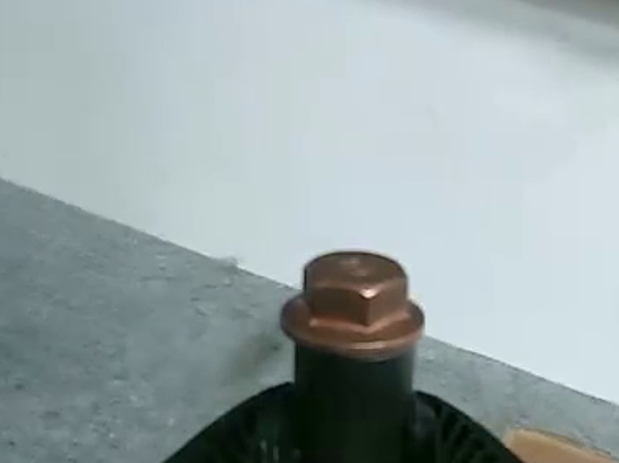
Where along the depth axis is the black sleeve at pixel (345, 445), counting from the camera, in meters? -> About 0.115 m.
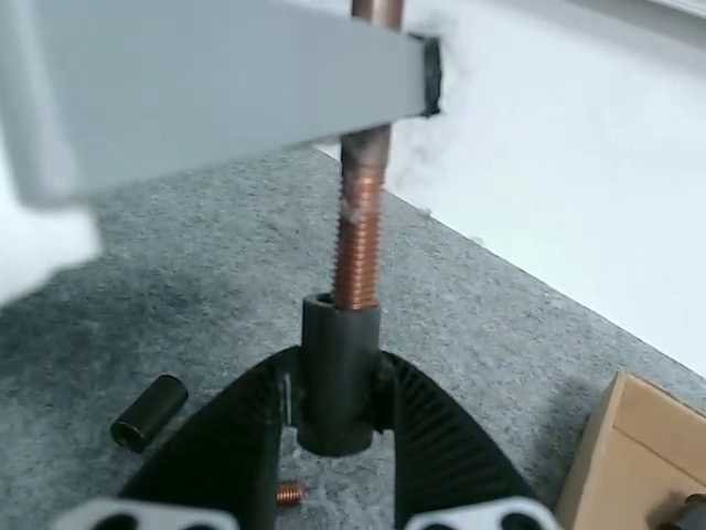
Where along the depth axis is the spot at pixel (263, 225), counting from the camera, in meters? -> About 0.416 m.
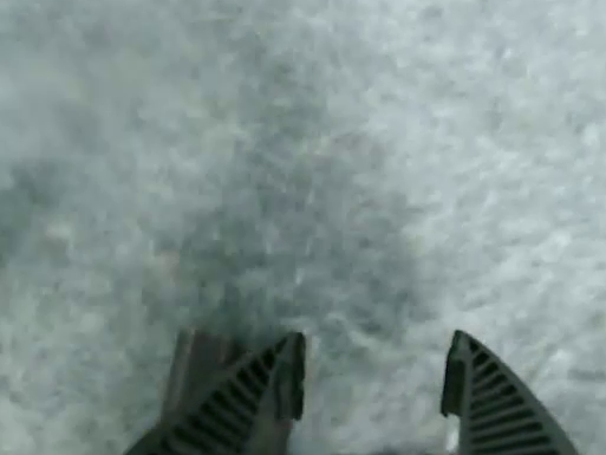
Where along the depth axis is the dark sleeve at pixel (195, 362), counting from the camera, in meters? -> About 0.151 m.
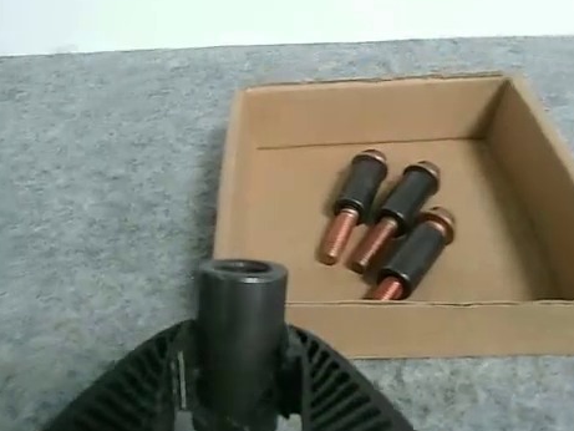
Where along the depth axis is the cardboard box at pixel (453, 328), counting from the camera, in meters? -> About 0.215 m.
